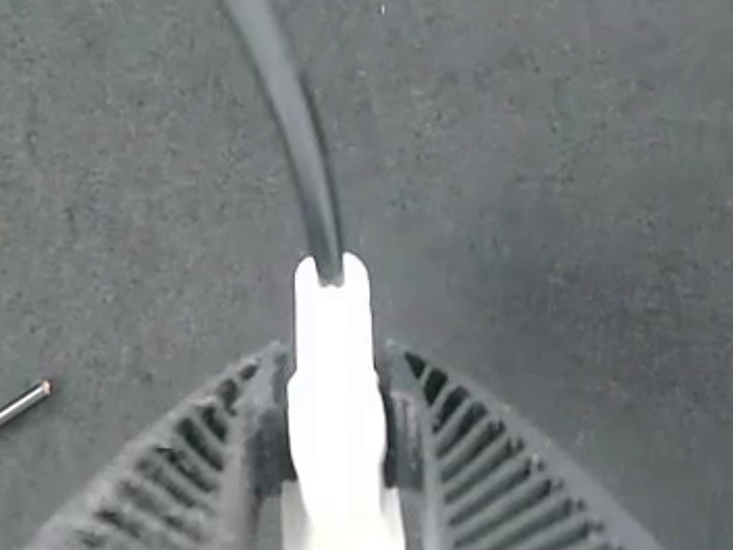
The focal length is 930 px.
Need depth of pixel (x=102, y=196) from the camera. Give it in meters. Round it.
0.22m.
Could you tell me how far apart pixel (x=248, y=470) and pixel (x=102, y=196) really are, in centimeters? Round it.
12cm.
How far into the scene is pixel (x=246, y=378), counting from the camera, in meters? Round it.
0.12m.
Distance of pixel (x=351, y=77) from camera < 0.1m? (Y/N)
N.
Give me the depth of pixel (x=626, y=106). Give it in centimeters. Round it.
23cm.
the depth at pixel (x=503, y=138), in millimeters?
225mm.
